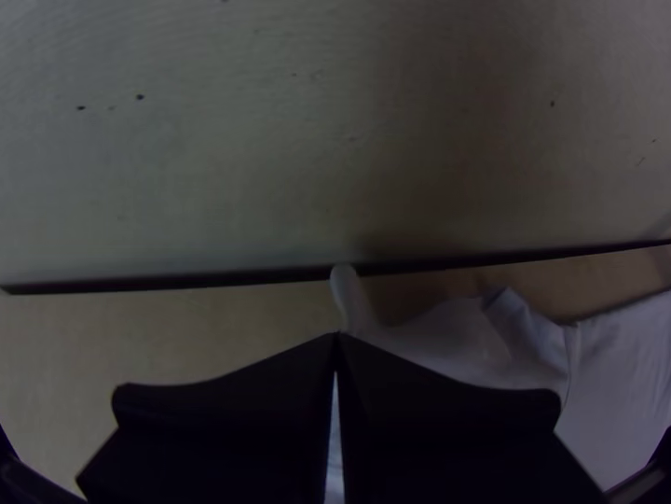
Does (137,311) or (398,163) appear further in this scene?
(137,311)

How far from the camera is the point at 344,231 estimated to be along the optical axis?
0.688ft

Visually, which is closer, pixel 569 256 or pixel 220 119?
pixel 220 119

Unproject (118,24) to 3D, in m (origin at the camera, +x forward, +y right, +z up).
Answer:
(0.073, -0.077, 0.081)

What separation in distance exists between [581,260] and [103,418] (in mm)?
457

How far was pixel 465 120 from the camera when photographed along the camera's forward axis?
140 millimetres

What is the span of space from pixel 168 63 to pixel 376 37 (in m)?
0.08

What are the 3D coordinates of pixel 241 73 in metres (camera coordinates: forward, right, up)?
(0.106, -0.036, 0.069)

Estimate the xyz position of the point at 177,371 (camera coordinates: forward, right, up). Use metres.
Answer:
(0.179, -0.101, -0.076)

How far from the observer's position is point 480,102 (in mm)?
130

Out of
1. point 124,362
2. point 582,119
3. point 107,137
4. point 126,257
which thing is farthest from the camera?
point 126,257

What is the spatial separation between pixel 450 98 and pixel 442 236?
0.397 feet

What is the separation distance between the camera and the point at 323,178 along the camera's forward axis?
6.51 inches

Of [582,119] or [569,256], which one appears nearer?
[582,119]

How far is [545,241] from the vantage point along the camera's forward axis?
0.26 meters

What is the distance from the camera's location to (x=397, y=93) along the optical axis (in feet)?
0.41

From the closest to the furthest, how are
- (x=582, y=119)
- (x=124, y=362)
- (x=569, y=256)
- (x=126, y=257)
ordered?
(x=582, y=119)
(x=124, y=362)
(x=126, y=257)
(x=569, y=256)

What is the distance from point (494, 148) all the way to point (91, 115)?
0.20 metres

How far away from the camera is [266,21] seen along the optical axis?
89mm

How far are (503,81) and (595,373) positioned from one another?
275 millimetres

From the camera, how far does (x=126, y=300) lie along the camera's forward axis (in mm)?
193

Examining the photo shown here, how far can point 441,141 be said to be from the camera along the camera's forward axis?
5.96 inches

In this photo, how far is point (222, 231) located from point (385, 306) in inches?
4.74
